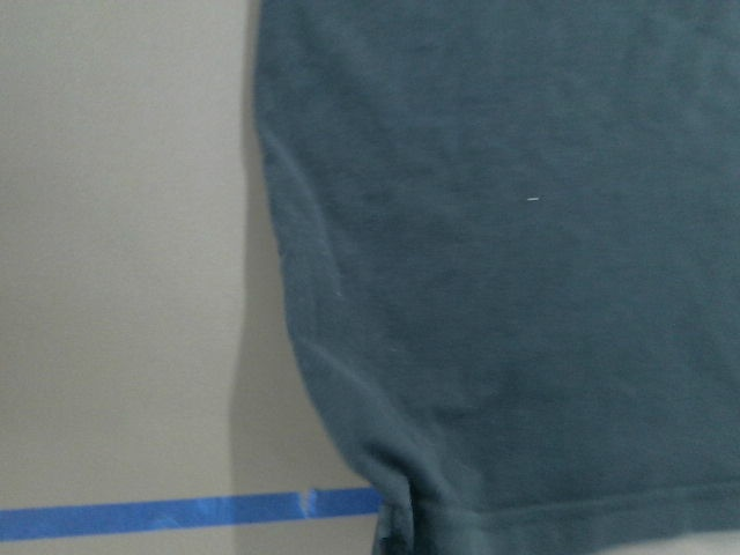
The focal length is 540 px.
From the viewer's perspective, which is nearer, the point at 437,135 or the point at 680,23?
the point at 437,135

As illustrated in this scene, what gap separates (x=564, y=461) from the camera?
0.239 meters

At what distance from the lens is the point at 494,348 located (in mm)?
241

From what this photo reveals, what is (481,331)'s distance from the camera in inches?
9.51

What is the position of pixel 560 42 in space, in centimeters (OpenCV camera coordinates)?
(9.8, -12.3, 27.7)

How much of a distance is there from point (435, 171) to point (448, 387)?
0.100 m

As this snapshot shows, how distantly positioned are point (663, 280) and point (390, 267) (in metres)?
0.140

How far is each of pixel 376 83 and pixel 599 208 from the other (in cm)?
12.5

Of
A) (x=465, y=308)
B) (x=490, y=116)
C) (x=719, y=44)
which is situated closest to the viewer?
(x=465, y=308)

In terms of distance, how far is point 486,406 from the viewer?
237 millimetres

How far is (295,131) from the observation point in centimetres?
25.1

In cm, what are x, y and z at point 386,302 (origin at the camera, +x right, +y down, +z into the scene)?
(0.7, 1.0, 23.9)

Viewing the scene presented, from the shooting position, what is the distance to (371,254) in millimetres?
243

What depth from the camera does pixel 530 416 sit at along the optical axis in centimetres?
24.0

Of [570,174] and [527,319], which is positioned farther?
[570,174]

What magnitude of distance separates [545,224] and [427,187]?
6.0 centimetres

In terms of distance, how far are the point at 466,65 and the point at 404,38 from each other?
1.31 inches

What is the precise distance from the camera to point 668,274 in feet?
0.884

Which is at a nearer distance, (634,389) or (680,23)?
(634,389)

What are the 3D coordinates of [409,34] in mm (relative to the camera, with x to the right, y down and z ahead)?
(19, -119, 259)

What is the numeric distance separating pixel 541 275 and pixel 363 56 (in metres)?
0.133

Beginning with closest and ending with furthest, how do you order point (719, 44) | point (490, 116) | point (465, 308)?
point (465, 308)
point (490, 116)
point (719, 44)

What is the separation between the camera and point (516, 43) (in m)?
0.270
